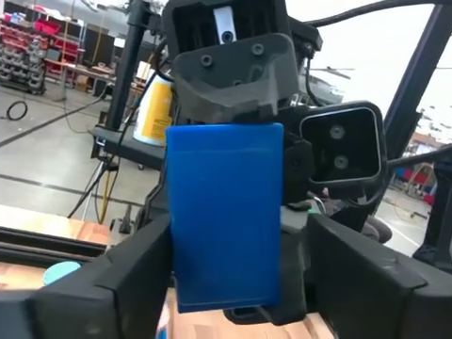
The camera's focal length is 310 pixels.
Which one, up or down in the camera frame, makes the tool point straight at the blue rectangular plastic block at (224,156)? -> up
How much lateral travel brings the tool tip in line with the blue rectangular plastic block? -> left by 0.7cm
